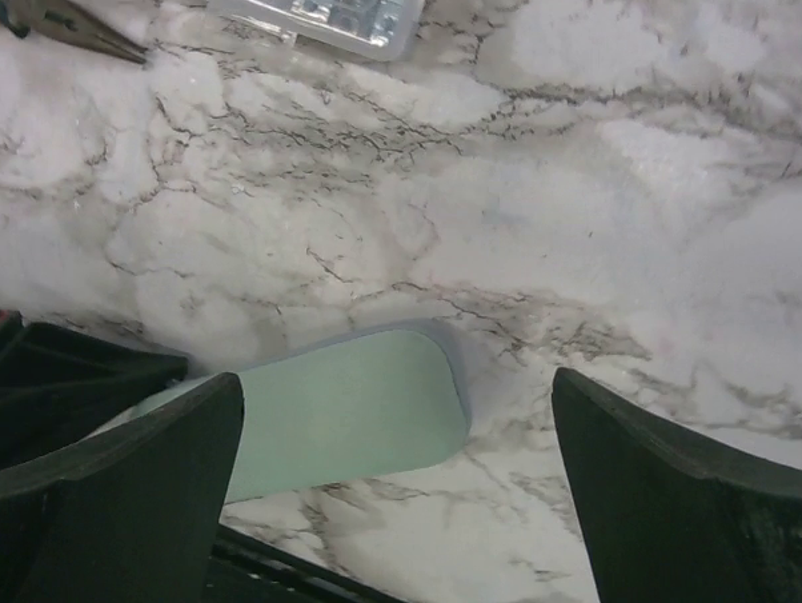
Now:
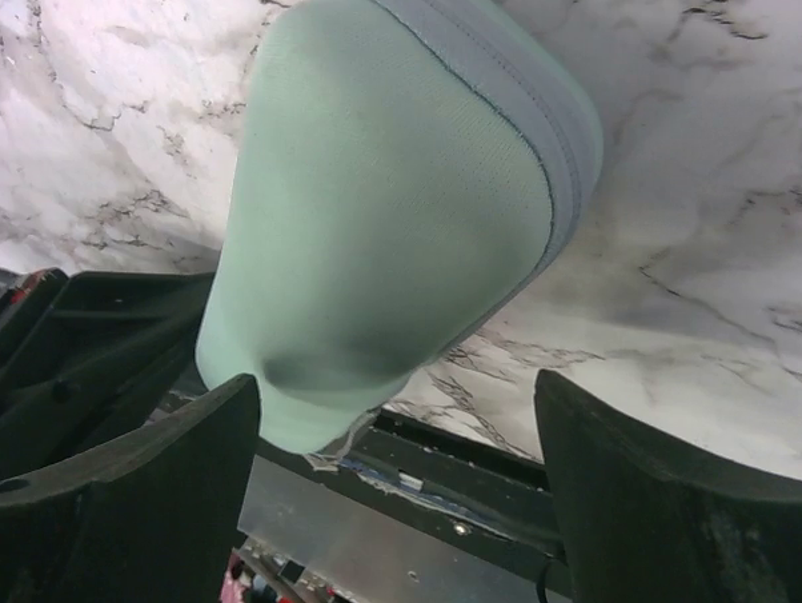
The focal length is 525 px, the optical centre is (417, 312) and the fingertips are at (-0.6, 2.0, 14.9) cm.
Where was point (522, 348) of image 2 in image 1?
[381, 485]
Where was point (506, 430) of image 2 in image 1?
[343, 550]
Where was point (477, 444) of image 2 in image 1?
[308, 565]
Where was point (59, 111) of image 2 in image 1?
[90, 245]
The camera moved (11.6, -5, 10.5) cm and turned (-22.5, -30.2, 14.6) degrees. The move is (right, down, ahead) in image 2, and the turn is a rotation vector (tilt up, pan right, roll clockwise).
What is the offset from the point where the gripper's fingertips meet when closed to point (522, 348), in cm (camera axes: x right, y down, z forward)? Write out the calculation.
In image 1: (381, 485)
Lens distortion: small
Corrected for the turn = (381, 485) rotated by (22.5, 30.2, -14.6) degrees = (694, 243)
Shift in x = 694 - 522 = 172 px
Pixels from centre = 694 - 417 = 277 px
Depth = (focal length * move right - pixels from centre * move ahead) / shift = (525 * 11.6 - 277 * 10.5) / 172 = (6090 - 2908.5) / 172 = 3181.5 / 172 = 18.5 cm
Right of the camera = (x - centre x) * depth / focal length = (522 - 417) * 18.5 / 525 = 3.7 cm
Down from the camera = (y - centre y) * depth / focal length = (348 - 312) * 18.5 / 525 = 1.3 cm
From the fingertips = (right, down, depth) - fingertips = (3.7, 1.3, 18.5) - (-0.6, 2.0, 14.9) = (4.3, -0.7, 3.6) cm
Between the fingers? no
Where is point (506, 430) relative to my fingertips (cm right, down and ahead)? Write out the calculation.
In image 1: (343, 550)
Lens distortion: small
Corrected for the turn = (343, 550) rotated by (22.5, 30.2, -14.6) degrees = (663, 312)
Shift in x = 663 - 506 = 157 px
Pixels from centre = 663 - 417 = 246 px
Depth = (focal length * move right - pixels from centre * move ahead) / shift = (525 * 11.6 - 246 * 10.5) / 157 = (6090 - 2583) / 157 = 3507 / 157 = 22.3 cm
Right of the camera = (x - centre x) * depth / focal length = (506 - 417) * 22.3 / 525 = 3.8 cm
Down from the camera = (y - centre y) * depth / focal length = (430 - 312) * 22.3 / 525 = 5.0 cm
From the fingertips = (right, down, depth) - fingertips = (3.8, 5.0, 22.3) - (-0.6, 2.0, 14.9) = (4.4, 3.0, 7.4) cm
Between the fingers? no
